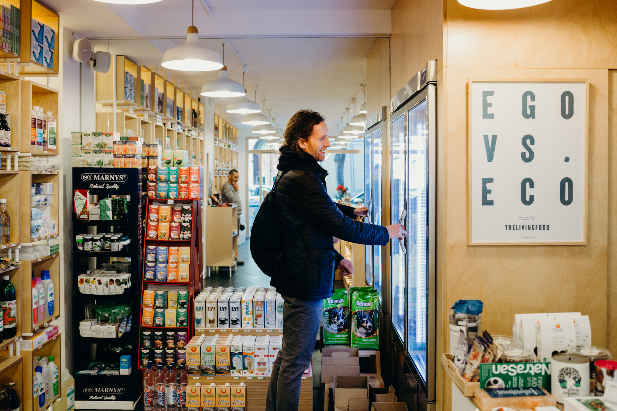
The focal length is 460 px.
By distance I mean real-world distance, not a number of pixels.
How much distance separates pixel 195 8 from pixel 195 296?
2.54 m

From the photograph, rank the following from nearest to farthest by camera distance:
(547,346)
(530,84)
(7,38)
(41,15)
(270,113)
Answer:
(547,346) < (530,84) < (7,38) < (41,15) < (270,113)

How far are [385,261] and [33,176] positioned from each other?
282 centimetres

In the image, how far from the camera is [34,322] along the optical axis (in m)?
3.02

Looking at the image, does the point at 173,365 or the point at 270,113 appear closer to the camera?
the point at 173,365

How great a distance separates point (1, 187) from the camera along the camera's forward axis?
113 inches

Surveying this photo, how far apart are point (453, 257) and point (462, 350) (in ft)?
2.14

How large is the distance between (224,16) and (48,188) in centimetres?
209

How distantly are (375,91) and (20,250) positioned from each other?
3576 millimetres

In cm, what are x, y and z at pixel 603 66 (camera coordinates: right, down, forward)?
(149, -70, 231)

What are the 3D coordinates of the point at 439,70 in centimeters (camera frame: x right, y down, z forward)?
(67, -69, 235)

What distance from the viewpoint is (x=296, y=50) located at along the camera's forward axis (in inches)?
227

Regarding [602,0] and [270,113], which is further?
[270,113]

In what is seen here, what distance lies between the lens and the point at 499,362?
1.61 metres

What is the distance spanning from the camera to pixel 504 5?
185 cm

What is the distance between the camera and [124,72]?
4.95 metres

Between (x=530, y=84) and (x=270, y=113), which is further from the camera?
(x=270, y=113)

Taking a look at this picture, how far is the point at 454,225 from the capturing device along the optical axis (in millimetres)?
2305

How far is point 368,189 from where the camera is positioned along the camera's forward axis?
17.7 ft

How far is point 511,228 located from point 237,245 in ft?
29.1

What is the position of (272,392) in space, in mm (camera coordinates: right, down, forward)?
(-214, 1111, 2703)

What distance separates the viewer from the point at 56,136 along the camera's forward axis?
335cm

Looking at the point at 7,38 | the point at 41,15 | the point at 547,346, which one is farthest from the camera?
the point at 41,15
